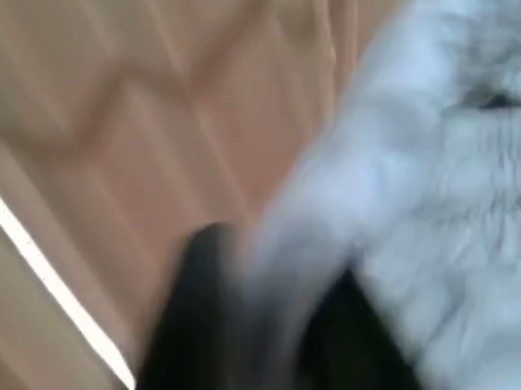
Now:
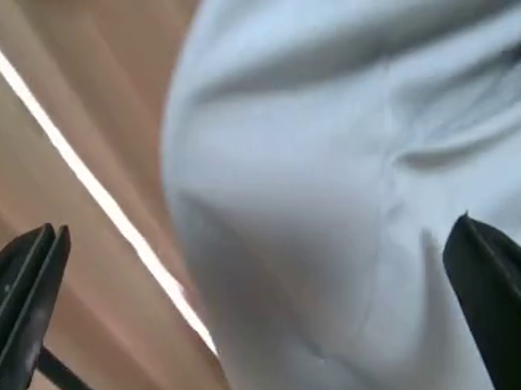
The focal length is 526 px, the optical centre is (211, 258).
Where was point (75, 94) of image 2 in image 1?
[75, 246]
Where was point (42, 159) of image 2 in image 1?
[39, 305]
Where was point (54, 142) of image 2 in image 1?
[53, 290]
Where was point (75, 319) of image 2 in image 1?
out of view
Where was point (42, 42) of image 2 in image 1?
[46, 202]
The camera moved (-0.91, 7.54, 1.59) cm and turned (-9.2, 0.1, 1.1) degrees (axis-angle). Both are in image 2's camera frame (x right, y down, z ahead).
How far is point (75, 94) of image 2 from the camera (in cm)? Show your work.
Match in image 1: (75, 246)
Lens distortion: small
Corrected for the turn = (75, 246) rotated by (9.2, -0.1, -1.1) degrees = (71, 163)
Disparity in y = 163 - 94 = 69 px
Pixels from centre = 163 - 258 = -95 px
Depth = (focal length * move down - pixels from centre * move ahead) / disparity = (526 * 7.54 - (-95) * 1.59) / 69 = (3966.04 - (-151.05)) / 69 = 4117.09 / 69 = 59.7 cm
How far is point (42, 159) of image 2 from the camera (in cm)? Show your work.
Match in image 1: (39, 305)
Lens distortion: small
Corrected for the turn = (39, 305) rotated by (9.2, -0.1, -1.1) degrees = (38, 224)
Disparity in y = 224 - 159 = 65 px
Pixels from centre = 224 - 258 = -34 px
Depth = (focal length * move down - pixels from centre * move ahead) / disparity = (526 * 7.54 - (-34) * 1.59) / 65 = (3966.04 - (-54.06)) / 65 = 4020.1 / 65 = 61.8 cm
